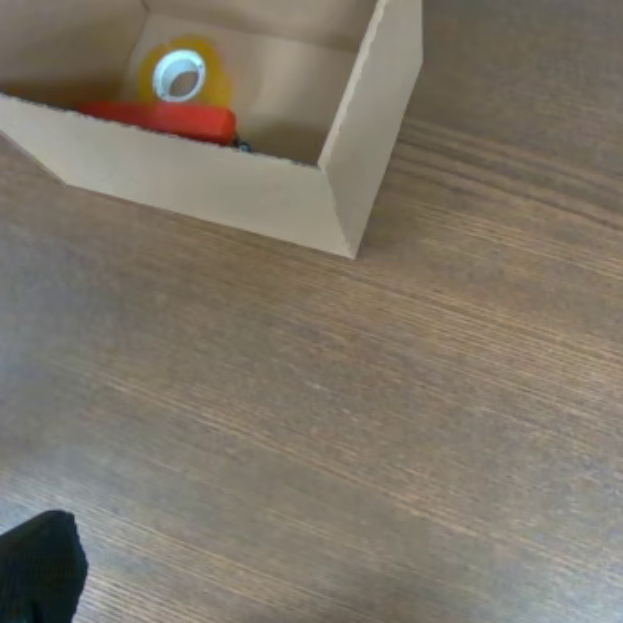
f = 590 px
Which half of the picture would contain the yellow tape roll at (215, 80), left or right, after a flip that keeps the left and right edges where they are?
left
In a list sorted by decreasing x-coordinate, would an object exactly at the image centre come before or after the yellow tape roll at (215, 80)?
before
